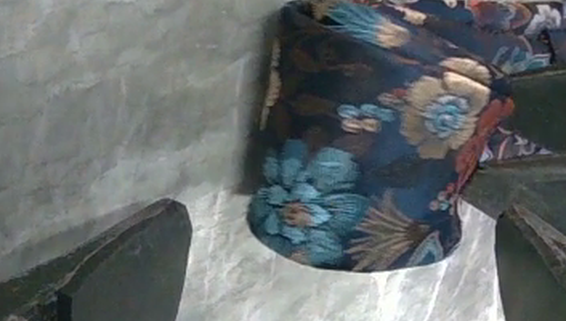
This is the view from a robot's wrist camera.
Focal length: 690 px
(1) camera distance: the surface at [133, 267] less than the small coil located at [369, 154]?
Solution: Yes
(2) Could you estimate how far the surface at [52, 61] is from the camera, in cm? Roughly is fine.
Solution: 14 centimeters
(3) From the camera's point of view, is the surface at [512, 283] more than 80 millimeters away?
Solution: Yes
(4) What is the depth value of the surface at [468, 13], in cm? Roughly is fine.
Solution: 22 centimeters
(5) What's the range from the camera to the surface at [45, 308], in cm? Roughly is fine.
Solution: 9 centimeters
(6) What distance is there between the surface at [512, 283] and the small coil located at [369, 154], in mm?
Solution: 44 millimeters
